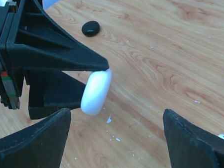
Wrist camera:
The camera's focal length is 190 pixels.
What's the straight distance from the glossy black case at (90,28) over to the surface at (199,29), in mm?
264 millimeters.
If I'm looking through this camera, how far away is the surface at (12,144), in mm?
83 millimeters.
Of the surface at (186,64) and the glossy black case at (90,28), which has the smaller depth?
The surface at (186,64).
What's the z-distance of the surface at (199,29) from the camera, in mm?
426 millimeters.
